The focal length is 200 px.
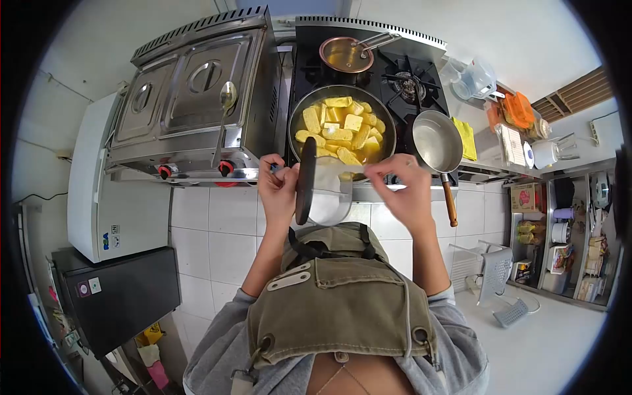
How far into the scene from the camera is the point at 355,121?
54.5 cm

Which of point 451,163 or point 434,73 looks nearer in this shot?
point 451,163

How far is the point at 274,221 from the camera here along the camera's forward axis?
317 millimetres

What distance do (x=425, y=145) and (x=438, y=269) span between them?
44.9 cm

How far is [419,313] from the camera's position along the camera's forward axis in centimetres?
20.0

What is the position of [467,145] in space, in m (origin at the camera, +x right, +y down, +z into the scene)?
(0.619, -0.211, 0.668)

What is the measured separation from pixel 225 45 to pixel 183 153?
387 mm

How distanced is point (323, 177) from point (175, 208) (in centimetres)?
154.6

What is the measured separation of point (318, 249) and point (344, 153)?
25.9 cm

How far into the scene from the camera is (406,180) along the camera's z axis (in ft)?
0.79

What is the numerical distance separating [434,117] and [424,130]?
6.0 cm

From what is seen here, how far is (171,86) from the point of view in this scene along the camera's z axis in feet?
1.26

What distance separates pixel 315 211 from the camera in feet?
1.27

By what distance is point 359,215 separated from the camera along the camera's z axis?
140.6 cm

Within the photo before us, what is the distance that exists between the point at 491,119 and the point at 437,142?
755 millimetres

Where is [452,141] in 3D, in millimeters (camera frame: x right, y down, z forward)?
(439, -182, 552)

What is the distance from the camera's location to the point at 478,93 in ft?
2.06

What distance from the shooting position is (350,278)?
245mm

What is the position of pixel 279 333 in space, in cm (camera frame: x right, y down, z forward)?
(-4.2, 14.1, 16.7)
